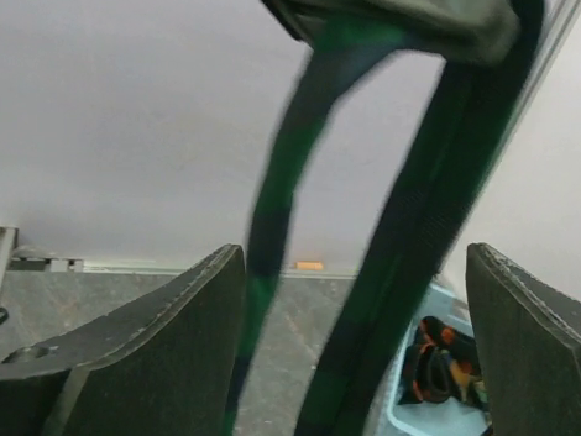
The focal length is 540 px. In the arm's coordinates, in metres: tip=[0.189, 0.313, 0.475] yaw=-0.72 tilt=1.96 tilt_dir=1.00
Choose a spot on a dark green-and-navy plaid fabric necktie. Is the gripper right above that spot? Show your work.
Dark green-and-navy plaid fabric necktie: pixel (466, 120)
Spot straight below the gripper: (355, 253)
Gap right in the picture ~ 0.016 m
Gap up in the picture ~ 0.010 m
Picture right, in the arm's axes = (cos(yaw), sin(yaw)) = (cos(-0.72), sin(-0.72)) = (0.752, -0.659)
Picture up, in the arm's axes = (-sin(yaw), cos(yaw)) = (0.659, 0.752)
Move = gap right * picture right + gap up * picture up = 0.016 * (0.752, -0.659) + 0.010 * (0.659, 0.752) = (0.019, -0.003) m
Goal = tip + move = (0.189, 0.313) + (0.019, -0.003) = (0.208, 0.310) m
Length of the move = sqrt(0.019**2 + (-0.003)**2) = 0.019 m
Lined up (within 0.02 m)? 0.019 < 0.02, so yes
